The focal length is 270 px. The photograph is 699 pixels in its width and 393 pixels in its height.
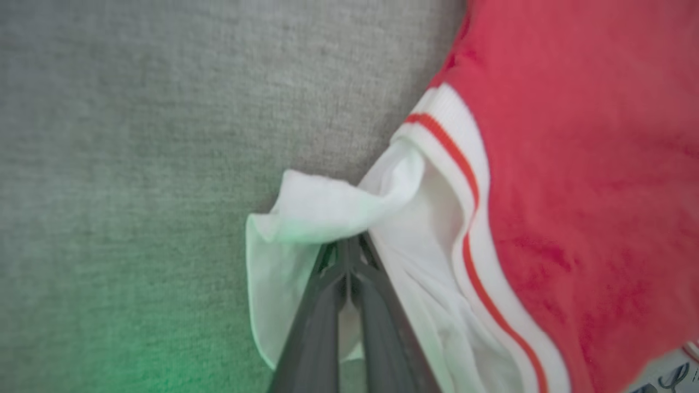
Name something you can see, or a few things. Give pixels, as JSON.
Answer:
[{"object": "red-and-white striped trim band", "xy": [464, 164]}]

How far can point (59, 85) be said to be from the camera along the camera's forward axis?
6.3cm

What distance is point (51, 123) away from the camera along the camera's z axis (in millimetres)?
64

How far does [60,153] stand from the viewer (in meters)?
0.065
